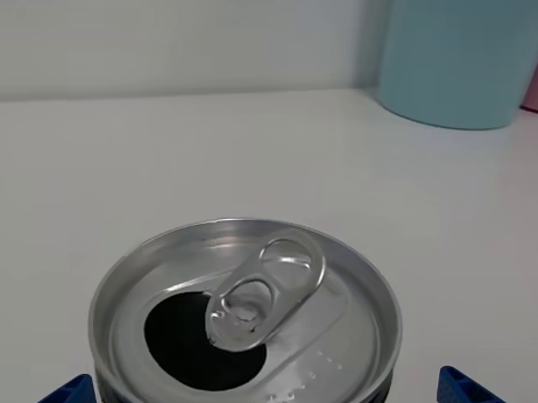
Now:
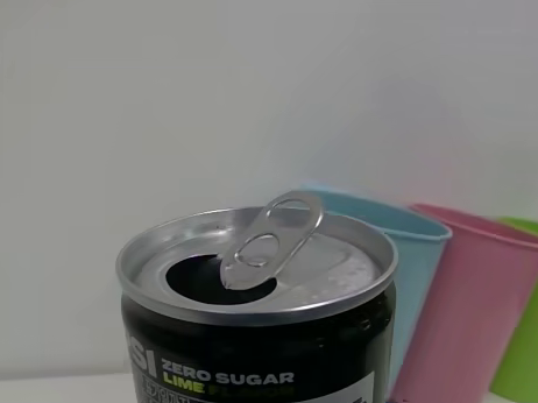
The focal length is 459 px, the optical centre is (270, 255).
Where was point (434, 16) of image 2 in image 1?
out of view
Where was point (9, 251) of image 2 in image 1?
out of view
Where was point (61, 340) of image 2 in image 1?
[189, 55]
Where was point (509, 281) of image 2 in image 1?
out of view
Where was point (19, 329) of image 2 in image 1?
[150, 41]
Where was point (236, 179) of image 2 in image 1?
out of view
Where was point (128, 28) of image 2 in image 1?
out of view
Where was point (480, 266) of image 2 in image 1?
out of view
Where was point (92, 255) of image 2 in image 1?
out of view
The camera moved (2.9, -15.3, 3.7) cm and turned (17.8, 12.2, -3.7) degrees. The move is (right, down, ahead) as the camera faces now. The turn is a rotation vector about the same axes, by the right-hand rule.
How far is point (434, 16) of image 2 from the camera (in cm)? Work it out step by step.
In image 1: out of view, so can't triangulate
Depth by eye ~ 51.4 cm
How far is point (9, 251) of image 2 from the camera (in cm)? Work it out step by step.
In image 1: out of view, so can't triangulate
Depth by eye ~ 41.3 cm
